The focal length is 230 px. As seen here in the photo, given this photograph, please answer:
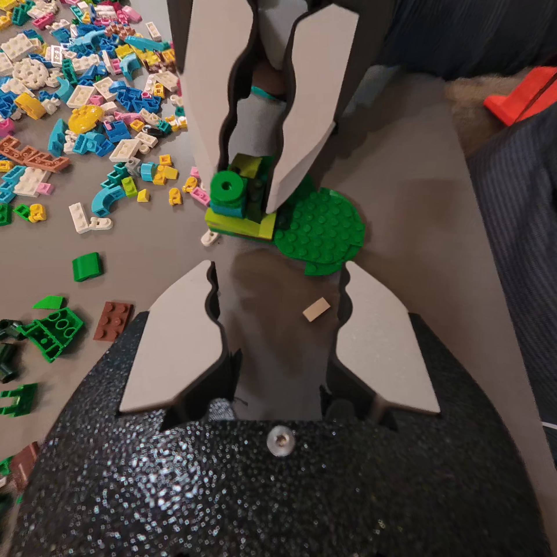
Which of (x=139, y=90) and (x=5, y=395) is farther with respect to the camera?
(x=139, y=90)

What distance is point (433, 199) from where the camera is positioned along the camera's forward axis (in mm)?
184

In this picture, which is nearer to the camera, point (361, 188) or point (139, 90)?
point (361, 188)

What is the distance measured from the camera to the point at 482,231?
0.175m

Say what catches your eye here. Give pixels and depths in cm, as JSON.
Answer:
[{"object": "baseplate", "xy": [322, 229], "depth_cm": 14.5}, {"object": "green slope brick", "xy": [51, 333], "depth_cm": 14.0}]

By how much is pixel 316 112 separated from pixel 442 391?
0.123 meters

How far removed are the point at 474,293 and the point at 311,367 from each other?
0.124 m

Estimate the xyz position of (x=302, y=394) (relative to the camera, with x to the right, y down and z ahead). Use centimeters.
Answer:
(1.4, 6.8, 13.8)

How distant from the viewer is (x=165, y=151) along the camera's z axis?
0.635ft

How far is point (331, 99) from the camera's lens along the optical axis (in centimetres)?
11.1

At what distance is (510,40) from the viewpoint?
195 millimetres

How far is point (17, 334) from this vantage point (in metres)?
0.138

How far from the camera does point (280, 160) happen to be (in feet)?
0.385

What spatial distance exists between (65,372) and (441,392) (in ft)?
0.616

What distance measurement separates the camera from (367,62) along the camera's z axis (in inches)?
4.21

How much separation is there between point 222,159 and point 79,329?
0.434 ft

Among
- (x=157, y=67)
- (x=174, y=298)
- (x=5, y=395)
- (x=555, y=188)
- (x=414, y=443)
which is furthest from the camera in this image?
(x=157, y=67)

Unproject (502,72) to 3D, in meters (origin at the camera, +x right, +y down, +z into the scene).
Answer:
(0.215, -0.198, 0.225)
